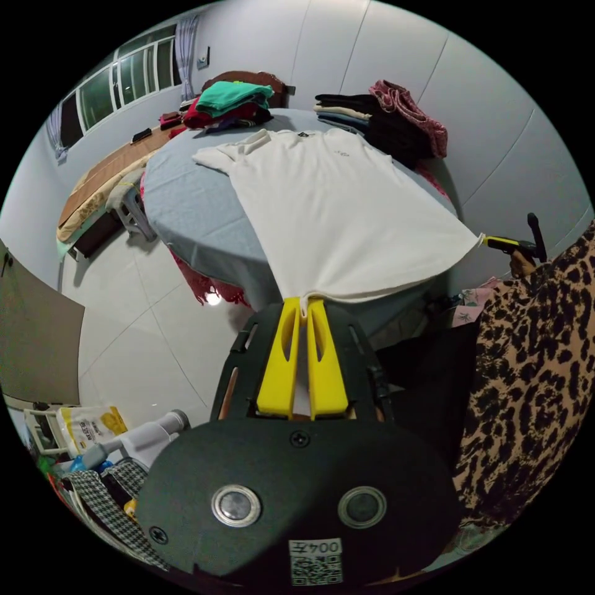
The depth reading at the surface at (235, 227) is 31.6 centimetres.
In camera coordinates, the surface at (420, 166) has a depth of 62.3 centimetres.
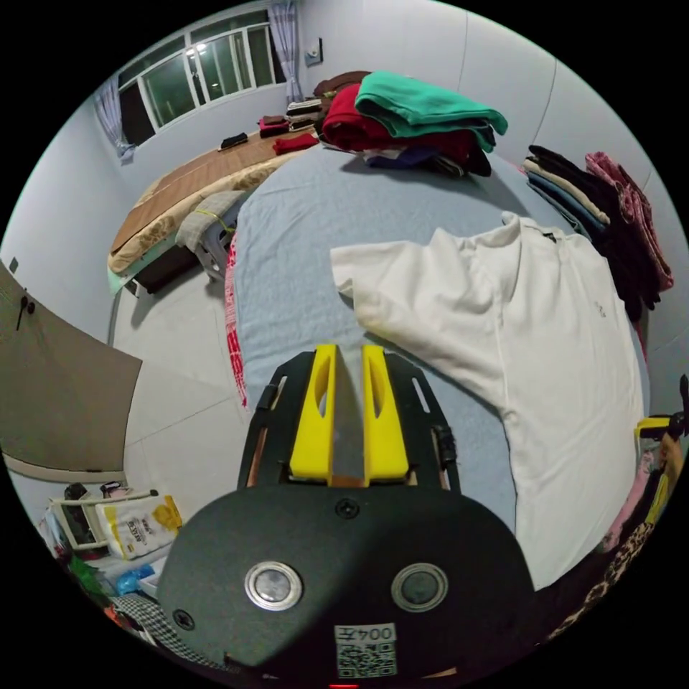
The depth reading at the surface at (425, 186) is 30.8 centimetres.
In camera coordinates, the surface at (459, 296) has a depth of 21.1 centimetres.
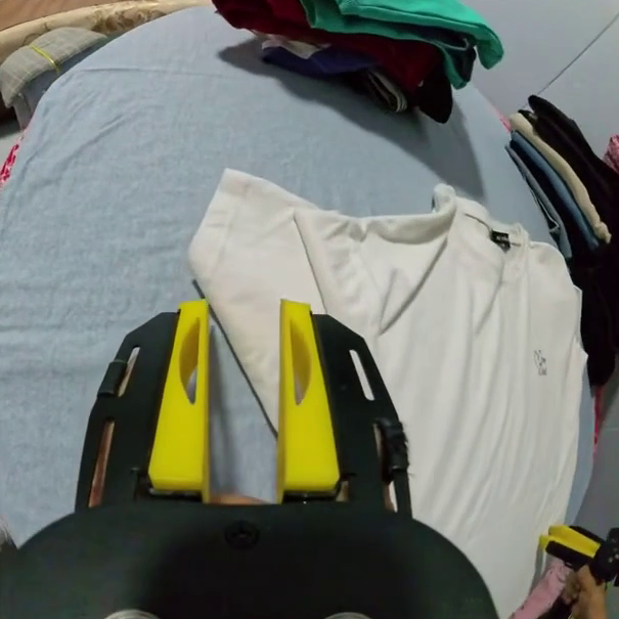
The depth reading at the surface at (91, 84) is 20.2 centimetres.
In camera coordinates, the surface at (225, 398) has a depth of 19.2 centimetres.
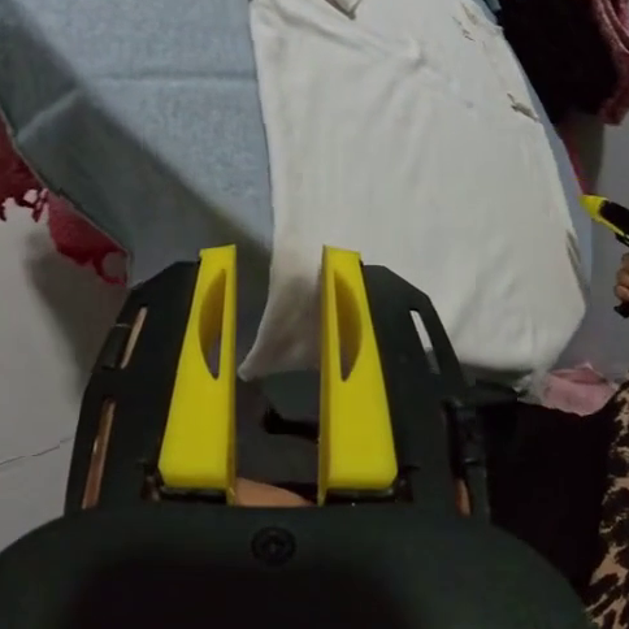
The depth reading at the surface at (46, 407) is 73.8 centimetres.
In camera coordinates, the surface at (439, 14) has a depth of 41.2 centimetres.
